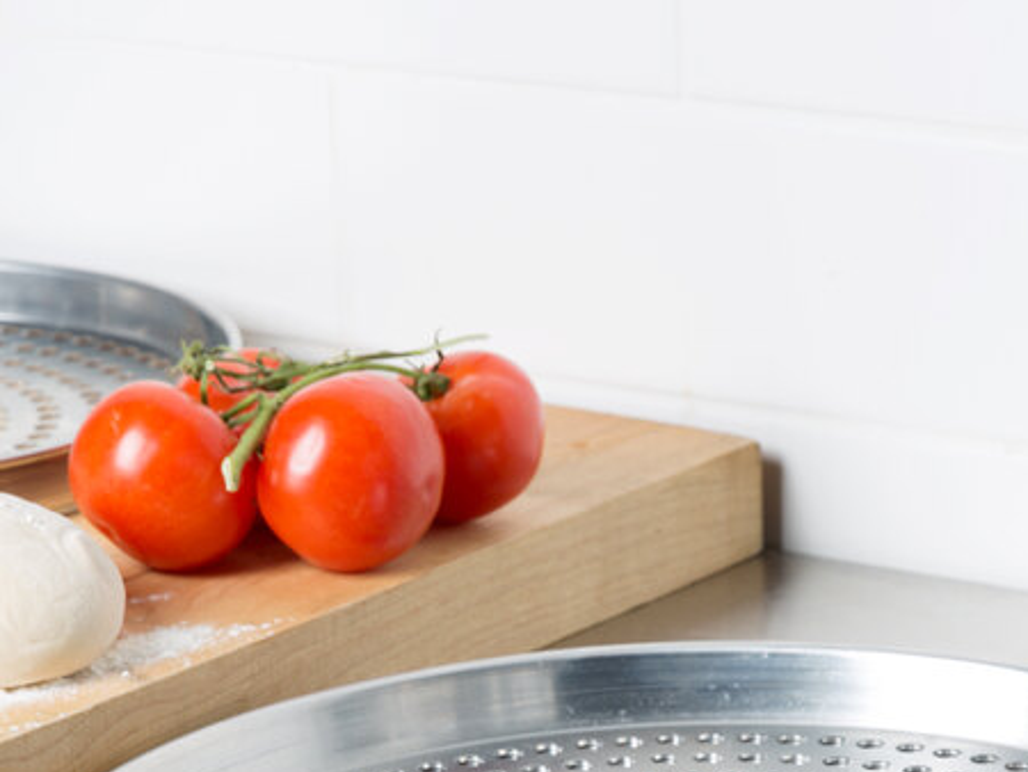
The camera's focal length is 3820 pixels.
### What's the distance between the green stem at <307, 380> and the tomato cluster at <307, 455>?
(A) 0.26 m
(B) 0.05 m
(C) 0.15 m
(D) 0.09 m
(B) 0.05 m

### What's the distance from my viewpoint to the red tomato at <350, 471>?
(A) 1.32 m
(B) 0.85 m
(A) 1.32 m

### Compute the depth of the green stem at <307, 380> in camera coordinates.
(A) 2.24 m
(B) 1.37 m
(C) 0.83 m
(B) 1.37 m

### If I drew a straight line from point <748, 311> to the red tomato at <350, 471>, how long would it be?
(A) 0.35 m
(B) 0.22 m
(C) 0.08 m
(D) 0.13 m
(B) 0.22 m

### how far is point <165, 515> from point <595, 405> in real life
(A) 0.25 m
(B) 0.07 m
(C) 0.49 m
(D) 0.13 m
(A) 0.25 m

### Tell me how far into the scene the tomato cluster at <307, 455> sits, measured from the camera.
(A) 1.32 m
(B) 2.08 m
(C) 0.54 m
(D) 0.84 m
(A) 1.32 m

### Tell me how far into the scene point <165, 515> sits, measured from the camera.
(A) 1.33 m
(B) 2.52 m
(A) 1.33 m

